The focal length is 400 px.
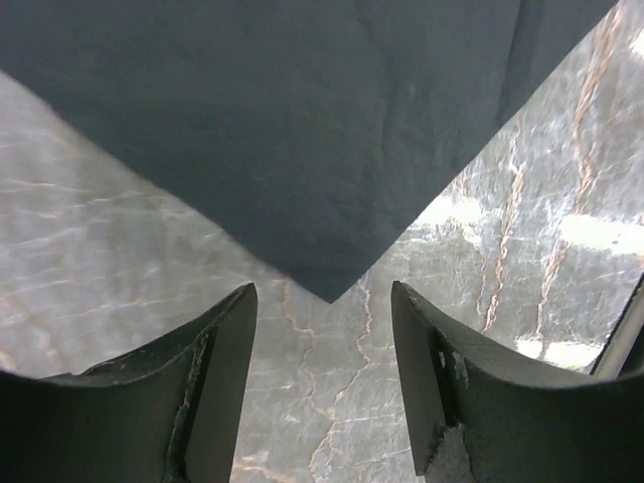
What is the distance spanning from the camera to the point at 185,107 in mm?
138

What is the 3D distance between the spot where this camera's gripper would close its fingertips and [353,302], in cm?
2.9

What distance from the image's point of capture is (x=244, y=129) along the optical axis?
14.2cm

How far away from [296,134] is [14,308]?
140 millimetres

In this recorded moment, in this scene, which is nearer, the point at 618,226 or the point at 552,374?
the point at 552,374

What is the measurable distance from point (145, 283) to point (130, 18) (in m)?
0.098

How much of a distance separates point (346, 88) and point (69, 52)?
0.093 meters

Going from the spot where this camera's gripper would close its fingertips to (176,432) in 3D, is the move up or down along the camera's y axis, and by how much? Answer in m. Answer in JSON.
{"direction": "down", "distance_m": 0.017}

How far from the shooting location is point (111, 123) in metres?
0.139

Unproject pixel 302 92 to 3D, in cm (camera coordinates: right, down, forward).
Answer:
(-0.9, -5.3, 13.8)

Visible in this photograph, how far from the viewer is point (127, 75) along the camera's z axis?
0.133m

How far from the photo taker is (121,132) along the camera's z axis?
0.460 ft

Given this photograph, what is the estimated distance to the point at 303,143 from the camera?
145 mm

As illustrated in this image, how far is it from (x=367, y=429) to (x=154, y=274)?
131mm

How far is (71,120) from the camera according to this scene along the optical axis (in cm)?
13.8

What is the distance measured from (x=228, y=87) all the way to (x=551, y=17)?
11.4cm

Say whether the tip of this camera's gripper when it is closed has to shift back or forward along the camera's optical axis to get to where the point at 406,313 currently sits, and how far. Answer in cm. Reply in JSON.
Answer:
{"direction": "back", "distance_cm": 2.5}

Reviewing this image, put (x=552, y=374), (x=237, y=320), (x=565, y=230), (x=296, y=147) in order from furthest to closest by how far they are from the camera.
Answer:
(x=565, y=230), (x=296, y=147), (x=237, y=320), (x=552, y=374)

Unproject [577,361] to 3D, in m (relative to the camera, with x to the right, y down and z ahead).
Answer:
(0.125, 0.059, 0.195)

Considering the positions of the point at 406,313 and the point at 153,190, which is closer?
the point at 406,313

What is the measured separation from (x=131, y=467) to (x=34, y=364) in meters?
0.153

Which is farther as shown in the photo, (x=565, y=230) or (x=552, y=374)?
(x=565, y=230)

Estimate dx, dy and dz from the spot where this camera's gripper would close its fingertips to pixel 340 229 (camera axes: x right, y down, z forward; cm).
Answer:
(0.7, -2.4, 1.0)

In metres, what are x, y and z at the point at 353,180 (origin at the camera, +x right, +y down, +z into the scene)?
(0.010, -0.024, 0.151)

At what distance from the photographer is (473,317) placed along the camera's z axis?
18.1 centimetres

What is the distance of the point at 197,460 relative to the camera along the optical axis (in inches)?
3.35

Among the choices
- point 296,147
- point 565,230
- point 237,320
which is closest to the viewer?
point 237,320
